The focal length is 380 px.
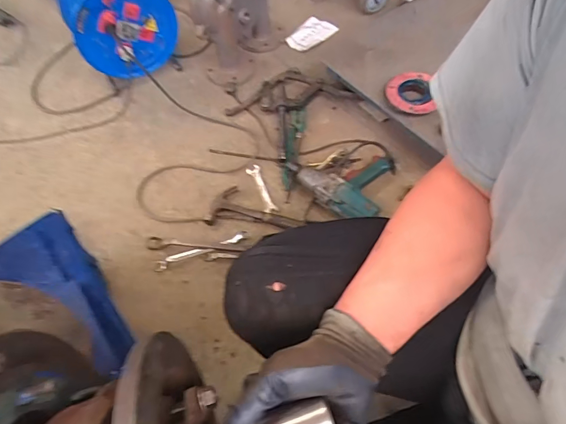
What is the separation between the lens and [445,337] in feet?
1.471

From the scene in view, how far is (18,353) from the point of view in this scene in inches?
13.94

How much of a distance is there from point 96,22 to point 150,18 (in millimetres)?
154

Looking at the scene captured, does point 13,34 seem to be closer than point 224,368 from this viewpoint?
No

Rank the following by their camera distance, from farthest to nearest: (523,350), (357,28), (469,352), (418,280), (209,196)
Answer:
(357,28)
(209,196)
(469,352)
(418,280)
(523,350)

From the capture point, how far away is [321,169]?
104.6 cm

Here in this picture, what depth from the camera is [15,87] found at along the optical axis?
1.316m

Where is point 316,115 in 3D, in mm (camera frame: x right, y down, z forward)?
(105, -299, 1183)

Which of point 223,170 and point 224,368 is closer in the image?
point 224,368

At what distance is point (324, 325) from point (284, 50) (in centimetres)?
122.9

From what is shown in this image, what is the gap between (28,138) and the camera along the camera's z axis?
1.203 metres

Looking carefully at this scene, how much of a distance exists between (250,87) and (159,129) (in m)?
0.337

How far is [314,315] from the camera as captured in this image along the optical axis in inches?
16.51

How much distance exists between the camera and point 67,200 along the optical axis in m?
1.078

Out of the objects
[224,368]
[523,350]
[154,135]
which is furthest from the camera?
[154,135]

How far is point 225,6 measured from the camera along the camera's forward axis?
1.131m

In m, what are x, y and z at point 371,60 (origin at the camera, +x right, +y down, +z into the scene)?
(0.285, -0.487, 1.220)

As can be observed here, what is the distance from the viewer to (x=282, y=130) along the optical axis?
3.815ft

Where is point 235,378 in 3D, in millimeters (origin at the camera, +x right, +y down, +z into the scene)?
(-102, 356, 813)

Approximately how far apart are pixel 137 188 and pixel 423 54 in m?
0.960

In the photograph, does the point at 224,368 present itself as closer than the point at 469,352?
No

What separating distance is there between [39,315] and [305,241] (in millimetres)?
304
